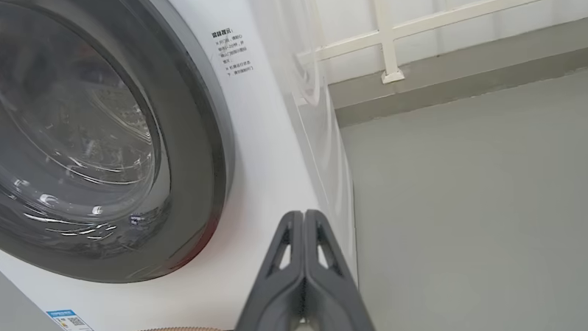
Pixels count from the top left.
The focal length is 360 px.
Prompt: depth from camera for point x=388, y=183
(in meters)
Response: about 0.857m

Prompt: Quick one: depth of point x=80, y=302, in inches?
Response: about 24.8in

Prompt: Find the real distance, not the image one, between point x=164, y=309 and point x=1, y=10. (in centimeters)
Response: about 48.8cm

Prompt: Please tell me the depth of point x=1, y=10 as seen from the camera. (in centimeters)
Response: about 35.7cm

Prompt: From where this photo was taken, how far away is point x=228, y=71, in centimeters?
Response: about 37.3cm

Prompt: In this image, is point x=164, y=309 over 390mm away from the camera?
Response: yes

